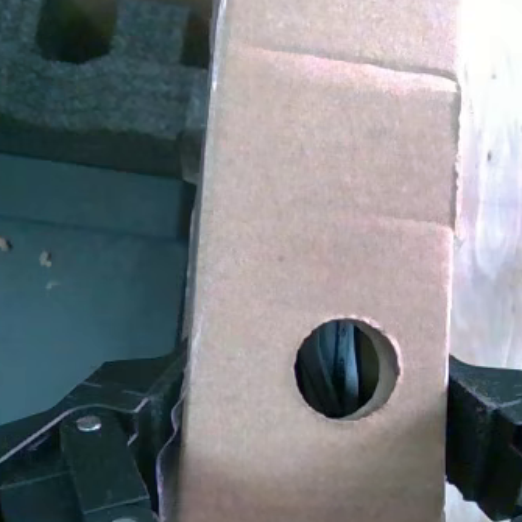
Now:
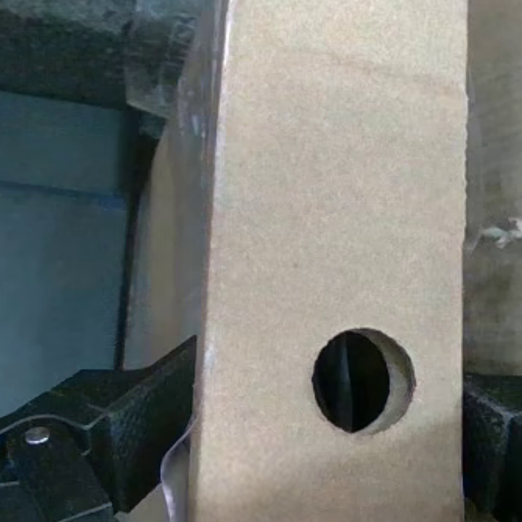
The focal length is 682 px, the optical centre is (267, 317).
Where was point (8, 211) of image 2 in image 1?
[105, 249]
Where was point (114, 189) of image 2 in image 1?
[175, 234]
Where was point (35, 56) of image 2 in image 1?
[125, 151]
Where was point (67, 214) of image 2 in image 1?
[145, 251]
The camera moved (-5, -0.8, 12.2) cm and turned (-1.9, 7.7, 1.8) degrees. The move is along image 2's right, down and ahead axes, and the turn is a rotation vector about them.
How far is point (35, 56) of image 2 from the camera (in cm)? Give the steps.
Match in image 1: (125, 151)
Lens distortion: small
With the camera's turn undone = (125, 151) rotated by (1.9, -7.7, -1.8) degrees = (18, 126)
Parallax in y = 126 - 56 = 70 px
Pixels from centre = 126 - 317 = -191 px
Depth = (focal length × move down - pixels from centre × move ahead) / parallax = (682 × (-0.8) - (-191) × 12.2) / 70 = (-545.6 - (-2330.2)) / 70 = 1784.6 / 70 = 25.5 cm
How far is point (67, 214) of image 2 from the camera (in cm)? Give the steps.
Match in image 1: (145, 251)
Lens distortion: small
With the camera's turn undone = (145, 251) rotated by (1.9, -7.7, -1.8) degrees = (44, 231)
Parallax in x = 44 - 67 = -23 px
Pixels from centre = 44 - 267 = -223 px
Depth = (focal length × move right - pixels from centre × move ahead) / parallax = (682 × (-5) - (-223) × 12.2) / (-23) = (-3410 - (-2720.6)) / (-23) = -689.4 / (-23) = 30.0 cm
